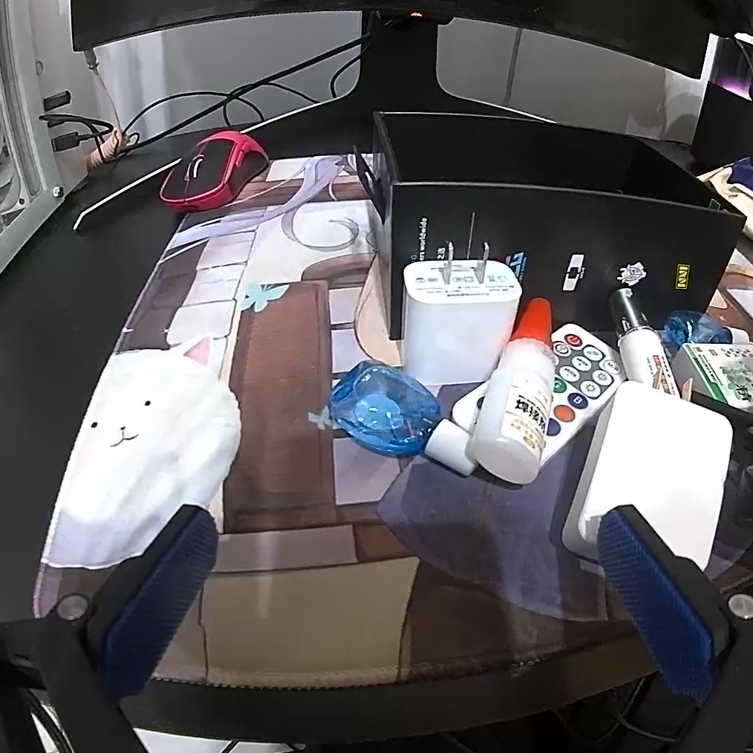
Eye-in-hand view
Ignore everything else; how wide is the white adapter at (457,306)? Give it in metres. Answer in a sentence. The breadth of the white adapter at (457,306) is about 0.041 m.
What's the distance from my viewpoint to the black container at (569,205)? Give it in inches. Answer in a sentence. The black container at (569,205) has a depth from the camera of 6.5 in.
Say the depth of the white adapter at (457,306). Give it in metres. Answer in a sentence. From the lens, the white adapter at (457,306) is about 0.156 m away.
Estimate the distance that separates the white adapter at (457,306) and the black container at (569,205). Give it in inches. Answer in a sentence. The actual distance between the white adapter at (457,306) and the black container at (569,205) is close to 2.5 in.
